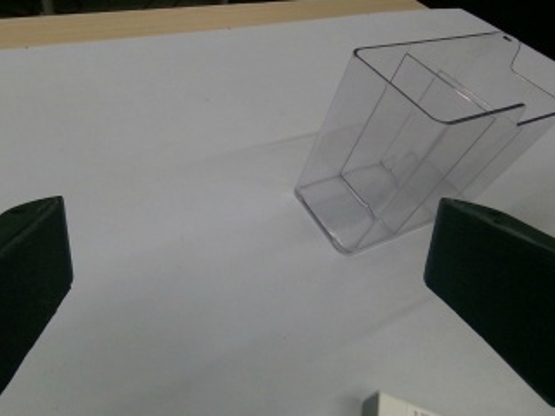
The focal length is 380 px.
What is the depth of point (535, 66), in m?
0.465
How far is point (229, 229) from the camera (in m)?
0.232
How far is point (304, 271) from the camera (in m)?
0.221
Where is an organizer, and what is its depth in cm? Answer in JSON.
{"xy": [418, 137], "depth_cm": 16.5}
